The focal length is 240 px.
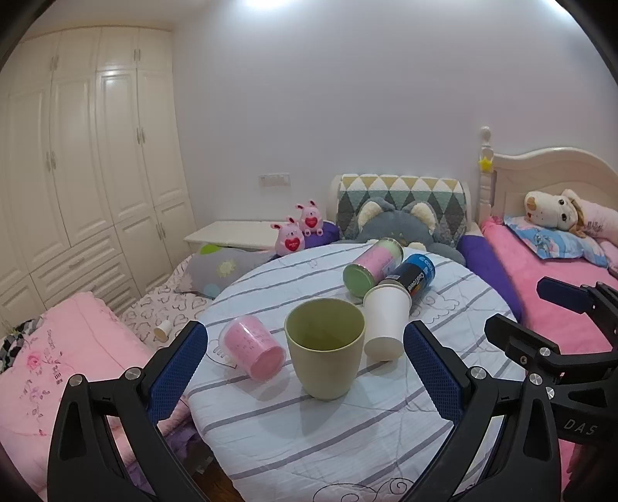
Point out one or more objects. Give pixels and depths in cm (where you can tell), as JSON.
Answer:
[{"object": "pink-and-green can", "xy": [372, 263], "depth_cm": 39.3}, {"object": "green cup", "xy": [325, 348]}, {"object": "pink cup", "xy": [253, 348], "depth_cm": 25.5}, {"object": "white paper cup", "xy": [384, 323], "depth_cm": 26.9}, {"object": "round striped table", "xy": [347, 436], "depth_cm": 18.5}, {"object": "wardrobe", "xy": [97, 174]}]

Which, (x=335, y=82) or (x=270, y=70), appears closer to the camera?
(x=335, y=82)

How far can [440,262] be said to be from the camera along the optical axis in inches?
18.37

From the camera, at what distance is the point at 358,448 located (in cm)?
17.0

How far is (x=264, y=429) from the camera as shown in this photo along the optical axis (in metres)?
0.200

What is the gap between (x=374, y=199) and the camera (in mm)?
1066

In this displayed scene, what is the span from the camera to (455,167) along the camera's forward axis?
3.287 ft

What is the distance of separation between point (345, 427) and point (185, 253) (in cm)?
210.1

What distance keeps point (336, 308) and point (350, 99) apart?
4.068 feet

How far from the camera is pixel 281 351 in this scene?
0.895 ft

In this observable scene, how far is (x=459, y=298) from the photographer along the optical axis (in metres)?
0.351

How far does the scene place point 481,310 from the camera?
12.21 inches

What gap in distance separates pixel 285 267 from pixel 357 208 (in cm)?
71.9

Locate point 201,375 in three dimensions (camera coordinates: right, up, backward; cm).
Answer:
(-13.9, -16.5, -27.2)

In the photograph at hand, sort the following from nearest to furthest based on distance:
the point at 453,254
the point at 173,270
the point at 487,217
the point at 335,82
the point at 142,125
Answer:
1. the point at 453,254
2. the point at 487,217
3. the point at 335,82
4. the point at 142,125
5. the point at 173,270

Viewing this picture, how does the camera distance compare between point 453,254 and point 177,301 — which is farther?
point 177,301

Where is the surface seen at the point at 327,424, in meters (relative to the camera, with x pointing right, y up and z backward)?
(0.025, -0.178, -0.202)

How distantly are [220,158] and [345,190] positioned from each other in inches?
39.98
